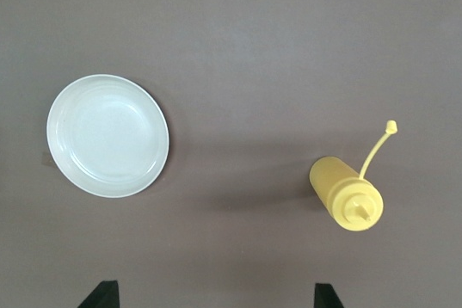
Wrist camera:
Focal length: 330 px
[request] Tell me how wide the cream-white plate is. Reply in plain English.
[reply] The physical width of the cream-white plate comes out to 19.9 centimetres.
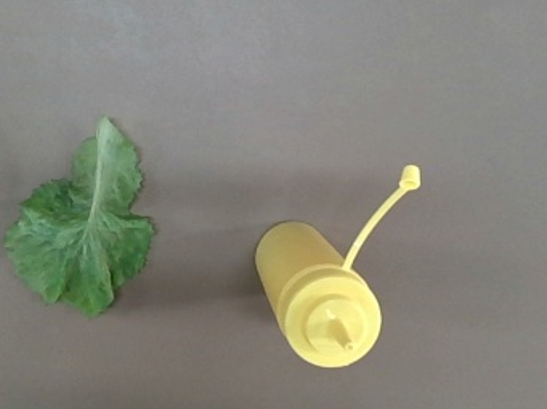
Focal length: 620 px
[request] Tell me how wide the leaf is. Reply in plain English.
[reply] The physical width of the leaf comes out to 14.2 centimetres.
